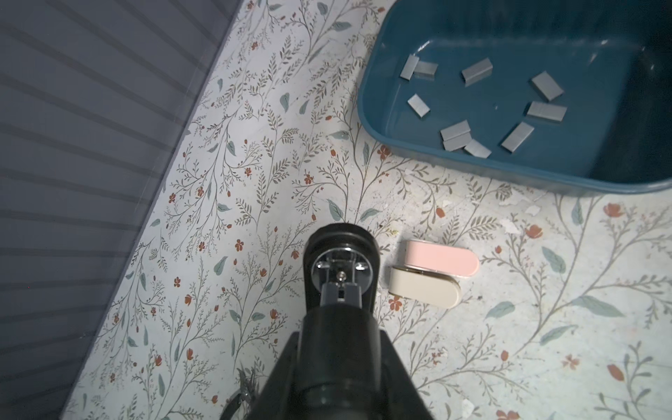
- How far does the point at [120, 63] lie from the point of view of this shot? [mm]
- Approx. 383 millimetres.
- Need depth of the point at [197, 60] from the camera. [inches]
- Approx. 18.5 inches.
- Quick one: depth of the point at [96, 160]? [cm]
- Approx. 40.3 centimetres.
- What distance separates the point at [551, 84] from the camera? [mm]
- Approx. 221 millimetres.
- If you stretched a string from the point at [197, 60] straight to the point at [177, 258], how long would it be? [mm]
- Approx. 363 millimetres.
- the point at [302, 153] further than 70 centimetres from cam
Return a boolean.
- False
